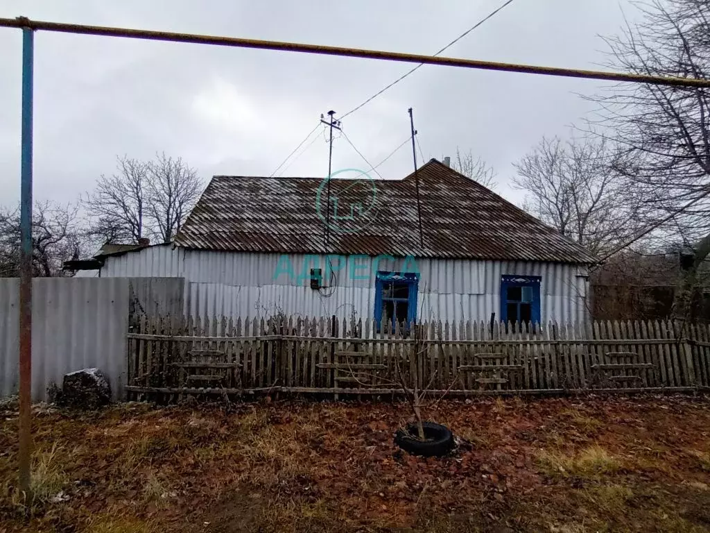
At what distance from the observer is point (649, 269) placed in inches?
587

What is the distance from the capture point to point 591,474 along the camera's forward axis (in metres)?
3.98

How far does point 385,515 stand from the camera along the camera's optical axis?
3.25 meters

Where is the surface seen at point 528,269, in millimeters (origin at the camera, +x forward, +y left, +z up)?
(9359, -4619, -83)

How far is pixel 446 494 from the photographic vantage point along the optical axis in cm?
356

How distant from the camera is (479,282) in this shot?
9242 mm

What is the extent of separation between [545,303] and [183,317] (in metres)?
8.66

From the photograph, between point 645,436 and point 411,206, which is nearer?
point 645,436

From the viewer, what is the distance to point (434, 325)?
20.9 ft

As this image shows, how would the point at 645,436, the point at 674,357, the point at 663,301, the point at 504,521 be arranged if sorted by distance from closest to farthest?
1. the point at 504,521
2. the point at 645,436
3. the point at 674,357
4. the point at 663,301

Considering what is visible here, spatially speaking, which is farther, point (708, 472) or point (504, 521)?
point (708, 472)

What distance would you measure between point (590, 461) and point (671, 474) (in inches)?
32.8

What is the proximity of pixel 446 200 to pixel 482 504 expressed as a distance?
31.3ft

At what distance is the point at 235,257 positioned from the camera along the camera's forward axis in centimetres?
890

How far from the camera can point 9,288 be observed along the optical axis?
5.34 metres

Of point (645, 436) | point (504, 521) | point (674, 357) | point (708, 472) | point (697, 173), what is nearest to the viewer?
point (504, 521)

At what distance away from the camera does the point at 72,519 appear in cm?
309

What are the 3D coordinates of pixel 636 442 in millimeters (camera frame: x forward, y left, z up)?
(4789, -3826, -2392)

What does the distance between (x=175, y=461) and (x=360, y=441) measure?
2.24 m

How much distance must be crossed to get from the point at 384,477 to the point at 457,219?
8292mm

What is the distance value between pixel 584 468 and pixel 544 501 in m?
0.97

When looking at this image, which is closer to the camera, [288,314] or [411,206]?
[288,314]

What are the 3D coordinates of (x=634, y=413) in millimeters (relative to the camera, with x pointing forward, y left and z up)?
(5816, -4624, -2424)
